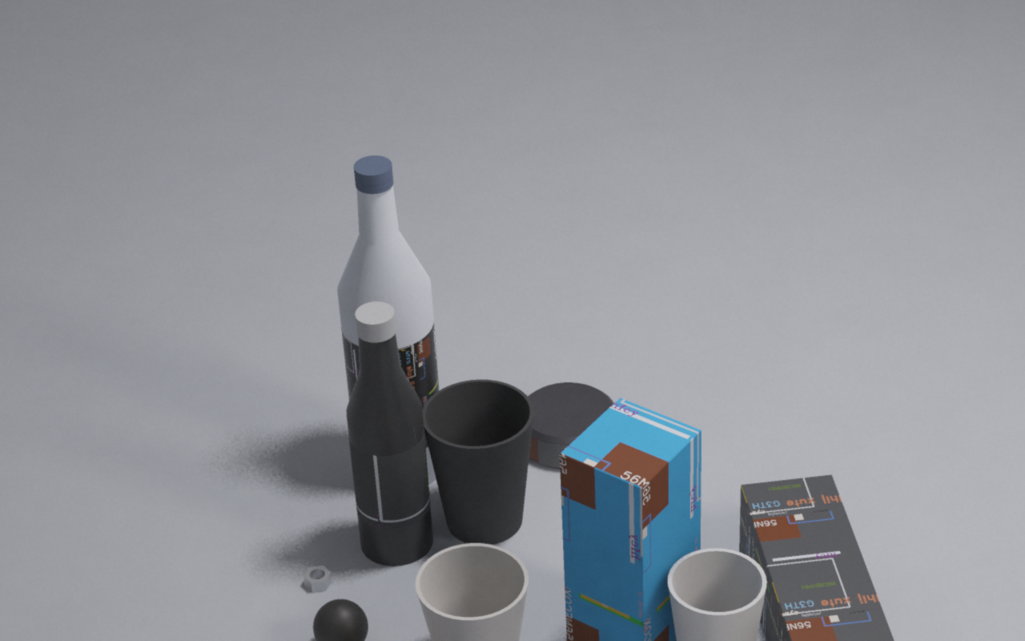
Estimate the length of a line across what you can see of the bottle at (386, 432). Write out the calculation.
Real size ~ 5.9 cm
Edges: (348, 437), (424, 429)
Size in pixels = sqrt((424 - 348)**2 + (437 - 429)**2) = 76 px
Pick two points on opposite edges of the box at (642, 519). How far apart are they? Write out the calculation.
Real size ~ 10.6 cm
Edges: (562, 519), (700, 519)
Size in pixels = 700 - 562 = 138 px
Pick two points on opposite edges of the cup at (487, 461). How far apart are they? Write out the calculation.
Real size ~ 7.7 cm
Edges: (431, 459), (527, 463)
Size in pixels = sqrt((527 - 431)**2 + (463 - 459)**2) = 96 px
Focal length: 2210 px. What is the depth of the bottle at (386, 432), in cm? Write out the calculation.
Depth = focal length * real size / size in pixels = 2210 * 5.9 / 76 = 171.6 cm
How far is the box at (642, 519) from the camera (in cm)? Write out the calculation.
Depth = focal length * real size / size in pixels = 2210 * 10.6 / 138 = 169.8 cm
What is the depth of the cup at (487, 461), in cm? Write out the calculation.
Depth = focal length * real size / size in pixels = 2210 * 7.7 / 96 = 177.3 cm
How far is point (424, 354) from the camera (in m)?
1.802
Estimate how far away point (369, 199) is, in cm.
172.6
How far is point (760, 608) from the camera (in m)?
1.612
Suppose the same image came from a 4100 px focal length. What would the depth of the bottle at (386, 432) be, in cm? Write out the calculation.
Depth = focal length * real size / size in pixels = 4100 * 5.9 / 76 = 318.3 cm
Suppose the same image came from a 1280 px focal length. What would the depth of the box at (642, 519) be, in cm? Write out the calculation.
Depth = focal length * real size / size in pixels = 1280 * 10.6 / 138 = 98.3 cm
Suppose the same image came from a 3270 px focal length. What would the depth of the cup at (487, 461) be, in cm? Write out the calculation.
Depth = focal length * real size / size in pixels = 3270 * 7.7 / 96 = 262.3 cm
